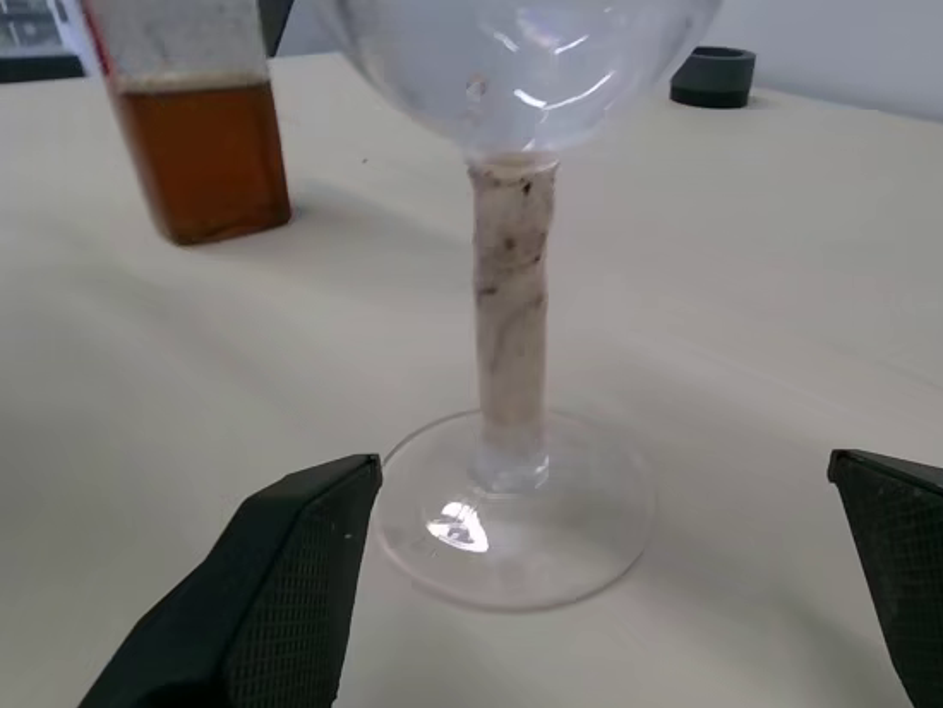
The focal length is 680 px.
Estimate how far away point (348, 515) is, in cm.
8.9
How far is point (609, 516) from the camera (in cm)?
16.5
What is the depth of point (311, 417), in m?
0.193
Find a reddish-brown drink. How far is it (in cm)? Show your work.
Pixel: (203, 138)
Edges: (191, 83), (216, 239)
Span in pixels = √((216 - 191)² + (239 - 83)²) = 158 px
Physical span ≈ 6.3 cm
Distance from the camera = focal length · physical span / span in pixels = 680 · 6.3 / 158 = 27.1 cm
